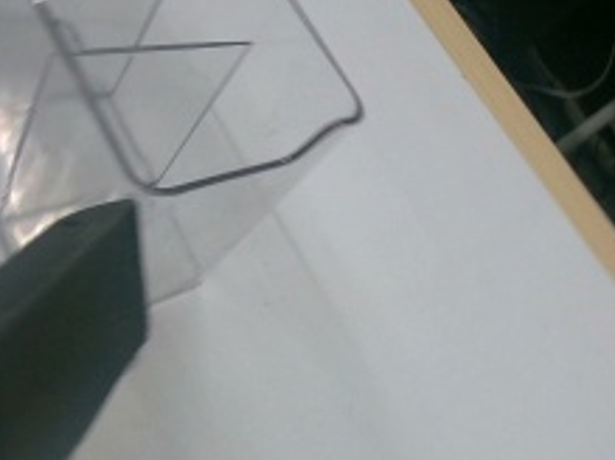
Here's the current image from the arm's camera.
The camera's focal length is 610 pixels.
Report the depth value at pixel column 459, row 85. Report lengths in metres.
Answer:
Close to 0.392 m.
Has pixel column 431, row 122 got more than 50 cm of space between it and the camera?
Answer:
no
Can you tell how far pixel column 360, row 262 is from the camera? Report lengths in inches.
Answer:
Roughly 10.7 in from the viewpoint.
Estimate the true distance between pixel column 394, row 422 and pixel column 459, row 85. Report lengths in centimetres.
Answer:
23.8 cm
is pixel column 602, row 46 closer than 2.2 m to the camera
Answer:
yes
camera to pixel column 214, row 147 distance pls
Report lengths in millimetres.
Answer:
The depth is 201 mm.
